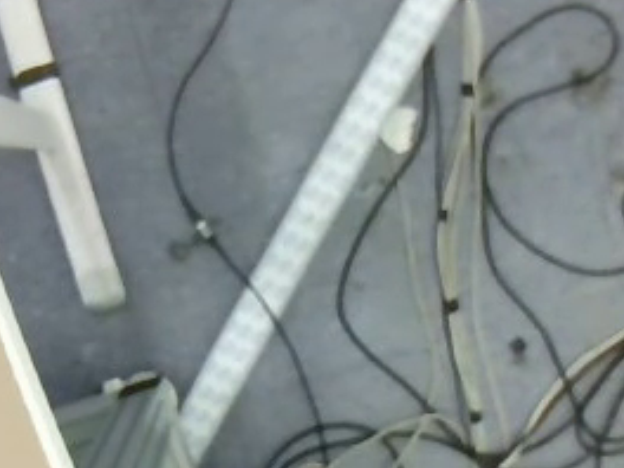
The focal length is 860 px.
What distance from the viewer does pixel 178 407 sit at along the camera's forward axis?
4.062ft

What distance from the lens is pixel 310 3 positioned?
1203 mm

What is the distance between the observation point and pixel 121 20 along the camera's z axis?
1.191 m

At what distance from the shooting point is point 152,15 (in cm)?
119.2

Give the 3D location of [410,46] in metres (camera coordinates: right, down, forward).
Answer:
(0.140, -0.268, 1.202)

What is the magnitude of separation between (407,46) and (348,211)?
0.825 ft

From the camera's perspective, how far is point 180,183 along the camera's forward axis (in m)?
1.214

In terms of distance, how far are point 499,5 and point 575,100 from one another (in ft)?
0.584

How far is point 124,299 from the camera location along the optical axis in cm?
121.8

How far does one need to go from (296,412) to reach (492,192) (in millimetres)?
432

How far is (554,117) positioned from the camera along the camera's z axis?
123.5 centimetres

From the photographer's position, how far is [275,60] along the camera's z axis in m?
1.208

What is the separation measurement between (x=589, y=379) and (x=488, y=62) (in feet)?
1.648

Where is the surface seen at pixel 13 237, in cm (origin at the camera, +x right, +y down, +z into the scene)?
(-43.6, 0.0, 121.0)

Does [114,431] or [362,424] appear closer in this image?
[114,431]

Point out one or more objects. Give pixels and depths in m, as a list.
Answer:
- power strip [329,202]: 1.220 m

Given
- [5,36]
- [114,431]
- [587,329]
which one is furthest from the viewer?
[587,329]

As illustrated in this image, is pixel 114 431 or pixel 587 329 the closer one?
pixel 114 431
